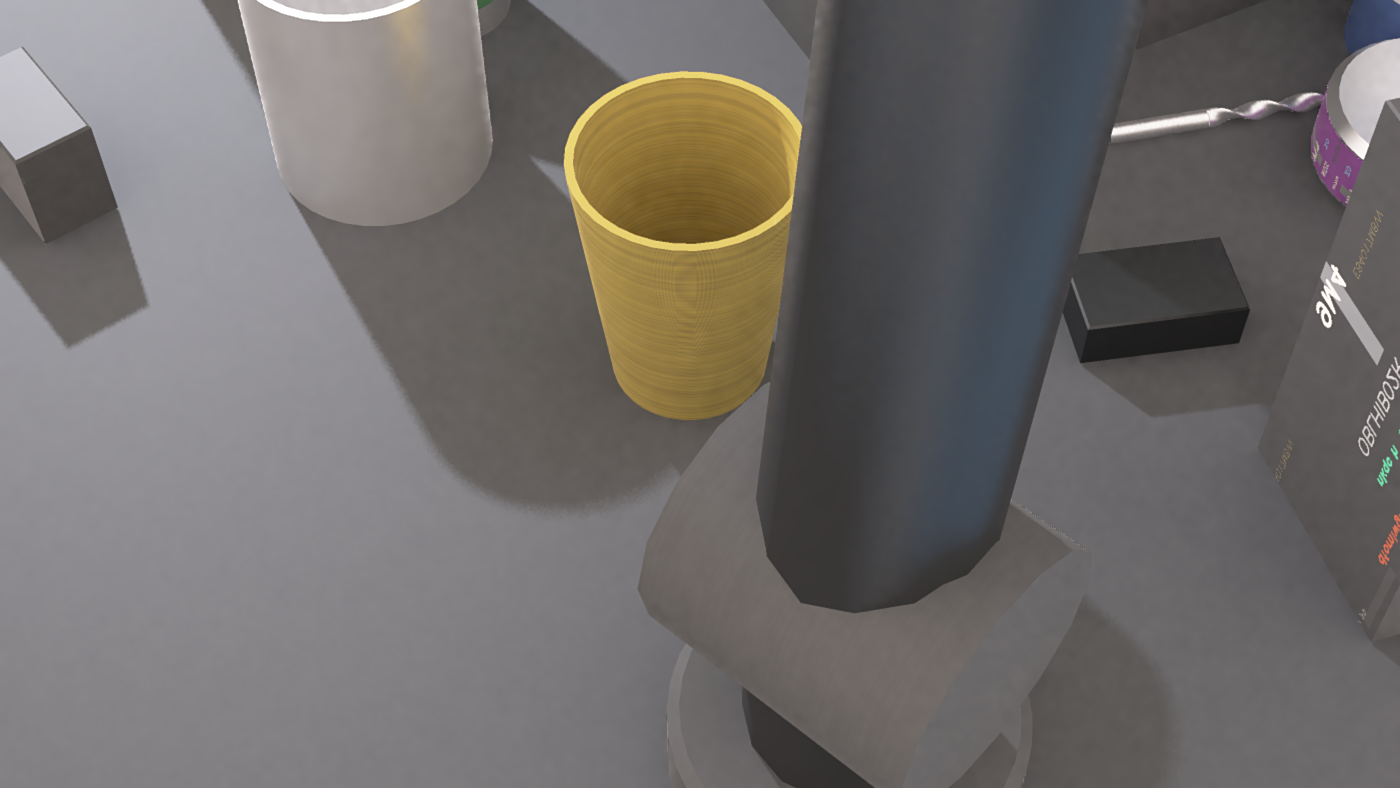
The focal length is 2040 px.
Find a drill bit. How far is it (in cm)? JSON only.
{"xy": [1209, 117], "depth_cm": 83.1}
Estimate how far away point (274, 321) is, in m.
0.775
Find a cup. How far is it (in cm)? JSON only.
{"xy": [685, 191], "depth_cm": 73.8}
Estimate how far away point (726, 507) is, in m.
0.551
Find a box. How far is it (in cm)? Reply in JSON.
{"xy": [1154, 300], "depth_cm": 75.3}
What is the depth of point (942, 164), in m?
0.414
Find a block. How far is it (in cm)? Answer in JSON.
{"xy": [47, 152], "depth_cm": 76.8}
